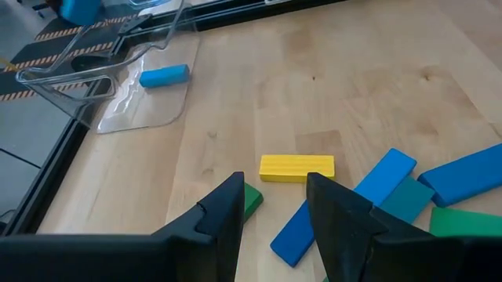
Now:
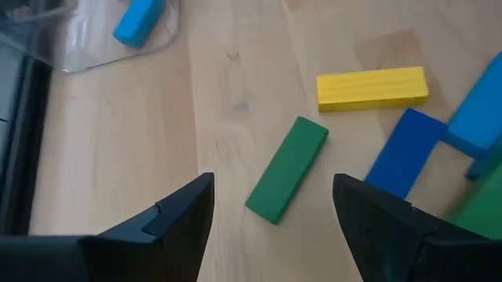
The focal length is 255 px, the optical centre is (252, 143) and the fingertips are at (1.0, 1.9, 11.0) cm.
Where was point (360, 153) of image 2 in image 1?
[285, 213]
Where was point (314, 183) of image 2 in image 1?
[246, 236]
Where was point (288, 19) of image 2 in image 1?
[255, 114]
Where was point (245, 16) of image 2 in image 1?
[228, 109]
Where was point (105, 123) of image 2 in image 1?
[111, 172]
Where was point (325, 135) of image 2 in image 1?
[260, 197]
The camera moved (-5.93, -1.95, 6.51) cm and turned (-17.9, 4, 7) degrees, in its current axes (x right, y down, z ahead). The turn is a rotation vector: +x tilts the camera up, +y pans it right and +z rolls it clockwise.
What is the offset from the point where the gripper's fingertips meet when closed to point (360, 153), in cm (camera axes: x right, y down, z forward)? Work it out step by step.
In image 1: (285, 213)
Lens distortion: small
Corrected for the turn = (285, 213) rotated by (17.9, -4, -7) degrees = (269, 128)
Parallax in x = 269 - 360 = -91 px
Pixels from centre = 269 - 252 = 17 px
Depth = (focal length * move right - pixels from centre * move ahead) / parallax = (255 * (-5.93) - 17 * 6.51) / (-91) = (-1512.15 - 110.67) / (-91) = -1622.82 / (-91) = 17.8 cm
Right of the camera = (x - centre x) * depth / focal length = (360 - 252) * 17.8 / 255 = 7.5 cm
Down from the camera = (y - centre y) * depth / focal length = (153 - 143) * 17.8 / 255 = 0.7 cm
Offset = (right, down, depth) - fingertips = (7.5, 0.7, 17.8) - (1.0, 1.9, 11.0) = (6.5, -1.2, 6.8) cm
Between the fingers? no
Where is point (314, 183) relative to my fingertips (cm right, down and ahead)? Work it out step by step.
In image 1: (246, 236)
Lens distortion: small
Corrected for the turn = (246, 236) rotated by (17.9, -4, -7) degrees = (235, 154)
Parallax in x = 235 - 314 = -79 px
Pixels from centre = 235 - 252 = -17 px
Depth = (focal length * move right - pixels from centre * move ahead) / parallax = (255 * (-5.93) - (-17) * 6.51) / (-79) = (-1512.15 - (-110.67)) / (-79) = -1401.48 / (-79) = 17.7 cm
Right of the camera = (x - centre x) * depth / focal length = (314 - 252) * 17.7 / 255 = 4.3 cm
Down from the camera = (y - centre y) * depth / focal length = (183 - 143) * 17.7 / 255 = 2.8 cm
Offset = (right, down, depth) - fingertips = (4.3, 2.8, 17.7) - (1.0, 1.9, 11.0) = (3.3, 0.9, 6.7) cm
Between the fingers? no
